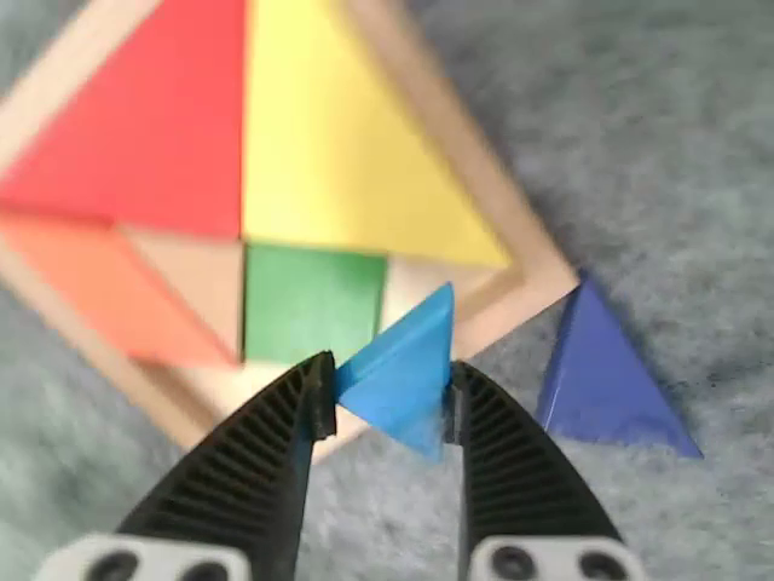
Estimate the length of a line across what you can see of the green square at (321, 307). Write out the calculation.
Real size ~ 3.8 cm
Opposite edges: (244, 301), (381, 313)
Size in the image = sqrt((381 - 244)**2 + (313 - 301)**2) = 138 px
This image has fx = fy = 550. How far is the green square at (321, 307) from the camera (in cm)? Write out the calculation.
Distance = focal length * real size / size in the image = 550 * 3.8 / 138 = 15.1 cm
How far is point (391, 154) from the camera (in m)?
0.133
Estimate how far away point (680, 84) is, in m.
0.127
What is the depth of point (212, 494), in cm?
8.7
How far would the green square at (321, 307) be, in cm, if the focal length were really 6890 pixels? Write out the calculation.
Distance = focal length * real size / size in the image = 6890 * 3.8 / 138 = 189.7 cm
